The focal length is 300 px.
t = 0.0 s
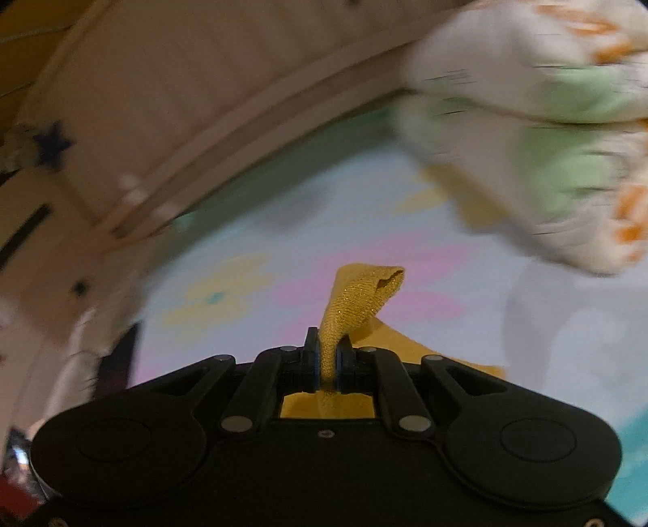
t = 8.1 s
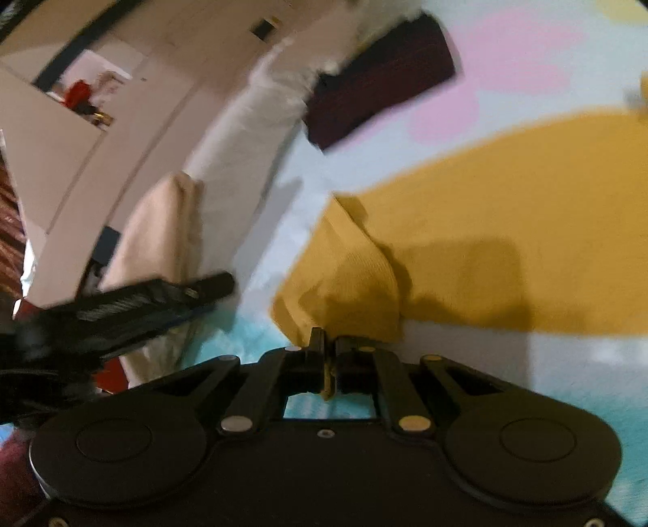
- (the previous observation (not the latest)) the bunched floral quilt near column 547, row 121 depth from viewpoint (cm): 24.1
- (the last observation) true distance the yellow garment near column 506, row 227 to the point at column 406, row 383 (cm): 9.4
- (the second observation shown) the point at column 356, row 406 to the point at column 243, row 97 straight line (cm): 44.2
